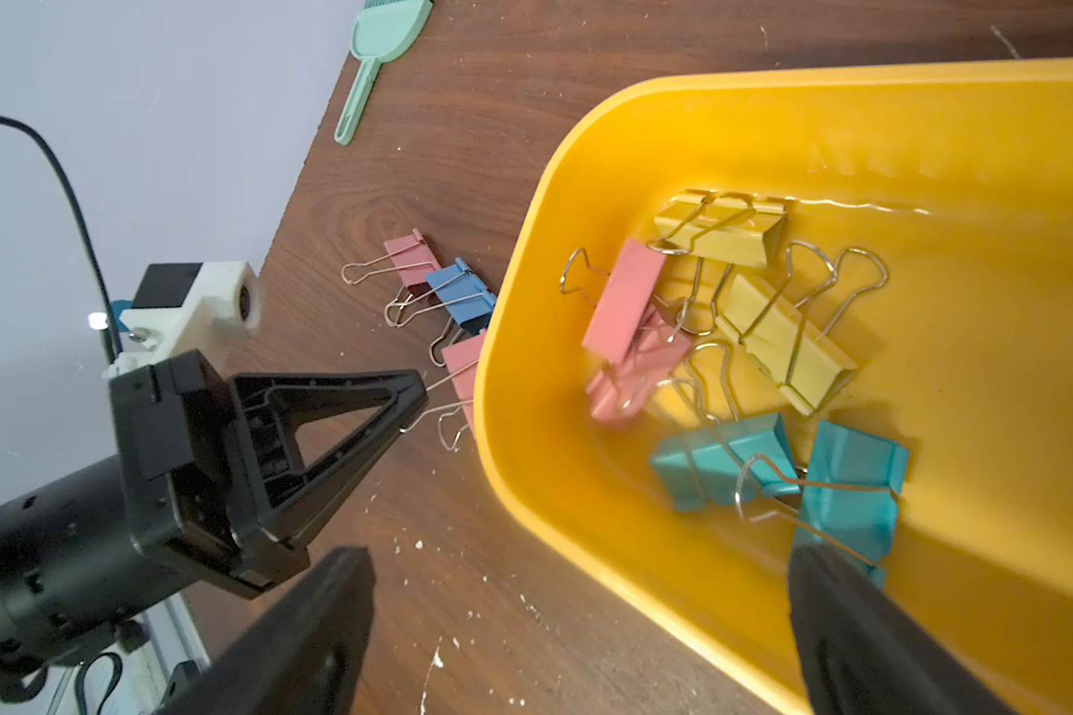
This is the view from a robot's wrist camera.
The longest visible dimension of the yellow clip located at (727, 229) is 5 centimeters.
From the viewpoint of this photo, the yellow clip located at (727, 229) is 22 centimeters away.
The direct distance between the pink clip located at (639, 264) and the yellow clip located at (727, 229) works out to 4 centimeters.
Measured from the camera, the pink clip located at (639, 264) is 24 centimeters away.
